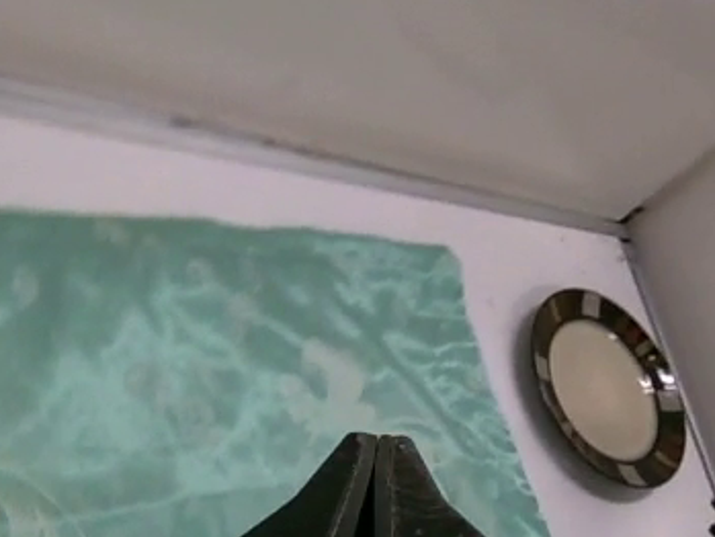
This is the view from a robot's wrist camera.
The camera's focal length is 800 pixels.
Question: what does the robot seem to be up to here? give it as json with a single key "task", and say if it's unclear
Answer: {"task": "unclear, maybe handling the things on the white surface"}

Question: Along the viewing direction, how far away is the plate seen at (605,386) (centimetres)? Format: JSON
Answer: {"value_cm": 82.4}

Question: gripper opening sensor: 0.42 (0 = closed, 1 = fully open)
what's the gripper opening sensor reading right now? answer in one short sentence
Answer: the gripper opening sensor reads 0.42.

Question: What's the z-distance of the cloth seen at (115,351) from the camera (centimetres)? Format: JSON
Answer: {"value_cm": 54.6}

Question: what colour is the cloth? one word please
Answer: green

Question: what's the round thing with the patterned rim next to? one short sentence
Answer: it's next to the cloth, by the wall on the right.

